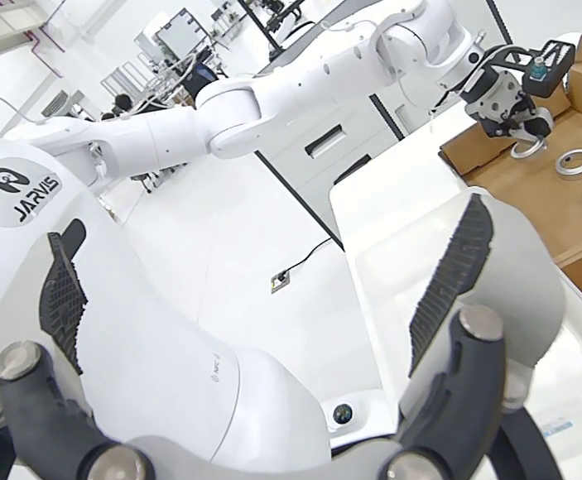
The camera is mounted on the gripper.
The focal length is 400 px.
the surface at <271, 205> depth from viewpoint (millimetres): 3092
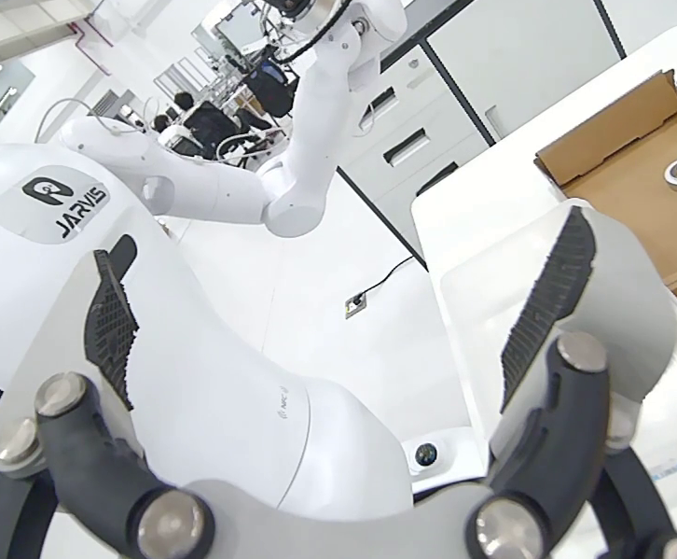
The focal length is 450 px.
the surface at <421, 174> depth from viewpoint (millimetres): 1123
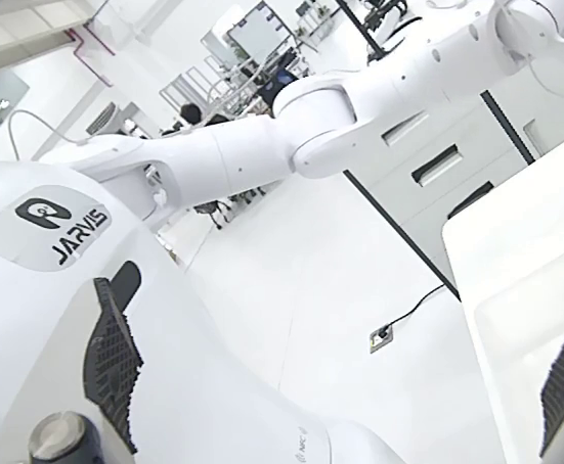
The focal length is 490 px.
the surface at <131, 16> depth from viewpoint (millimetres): 6275
